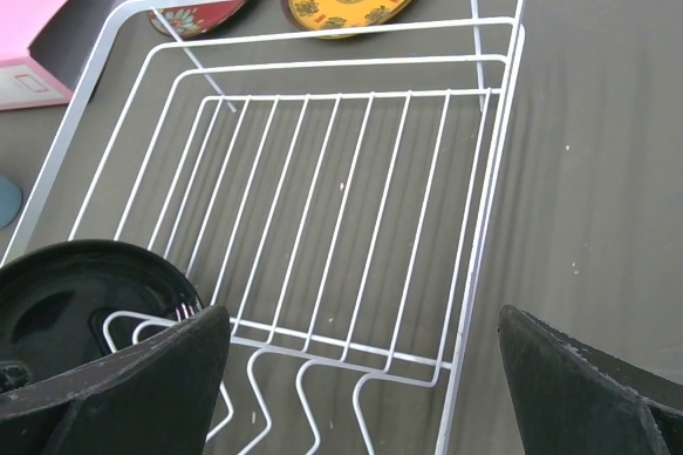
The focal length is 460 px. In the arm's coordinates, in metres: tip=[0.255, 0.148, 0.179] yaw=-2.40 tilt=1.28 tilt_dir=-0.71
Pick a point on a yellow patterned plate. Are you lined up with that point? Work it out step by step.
Yellow patterned plate: at (368, 2)
Spot straight below the gripper: (456, 375)
Offset right in the image ≈ -0.056 m
Offset up in the image ≈ 0.329 m
Image right, in the arm's axes = (cos(yaw), sin(yaw)) = (cos(-2.40), sin(-2.40)) = (-0.737, -0.675)
Image up, in the arm's axes = (-sin(yaw), cos(yaw)) = (0.675, -0.737)
Move = offset right × image right + offset up × image up = -0.056 × (-0.737, -0.675) + 0.329 × (0.675, -0.737) = (0.263, -0.205) m
Goal = tip + move = (0.255, 0.148) + (0.263, -0.205) = (0.518, -0.057) m
Distance to move = √(0.263² + (-0.205)²) = 0.333 m
Lined up (within 0.02 m)? 0.333 ≥ 0.02, so no
